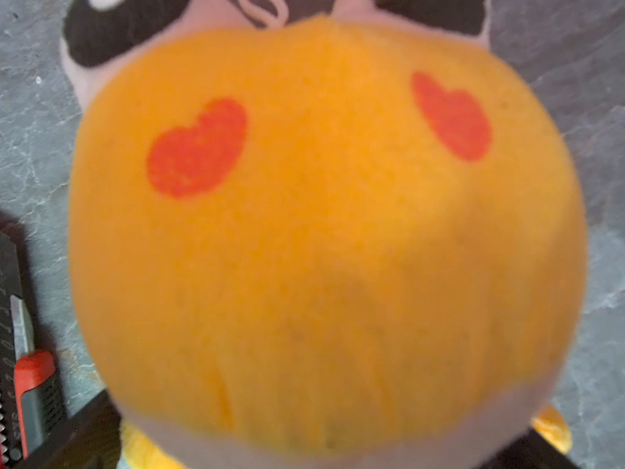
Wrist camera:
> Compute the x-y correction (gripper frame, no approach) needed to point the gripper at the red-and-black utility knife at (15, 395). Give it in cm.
left 10.3 cm / down 3.4 cm
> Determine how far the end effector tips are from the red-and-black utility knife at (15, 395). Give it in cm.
approximately 11.2 cm
